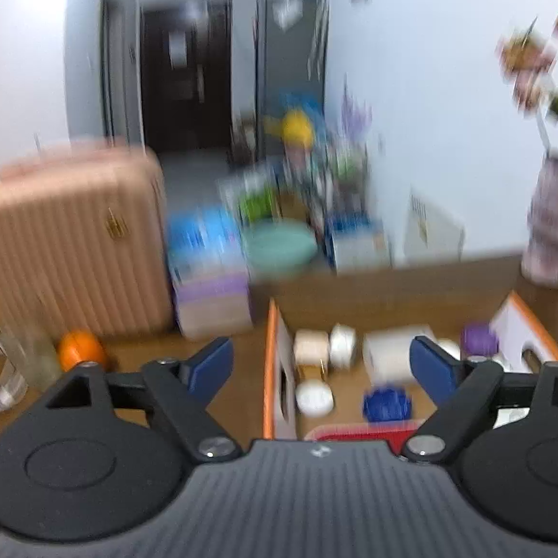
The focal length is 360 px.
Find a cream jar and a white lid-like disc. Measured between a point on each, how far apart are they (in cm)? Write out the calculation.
Cream jar: pixel (311, 345), depth ~ 41.4 cm
White lid-like disc: pixel (314, 397), depth ~ 37.2 cm
Gap across the image ~ 5.0 cm
Depth gap = 41.4 - 37.2 = 4.2 cm
Distance = sqrt(gap across the image**2 + depth gap**2) = sqrt(5.0**2 + 4.2**2) = 6.5 cm
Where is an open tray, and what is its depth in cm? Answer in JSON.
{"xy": [270, 366], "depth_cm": 33.4}
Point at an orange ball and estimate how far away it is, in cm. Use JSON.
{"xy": [81, 349], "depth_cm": 35.3}
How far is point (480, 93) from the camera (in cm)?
102.6
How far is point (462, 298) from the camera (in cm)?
45.4
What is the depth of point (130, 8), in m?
2.96
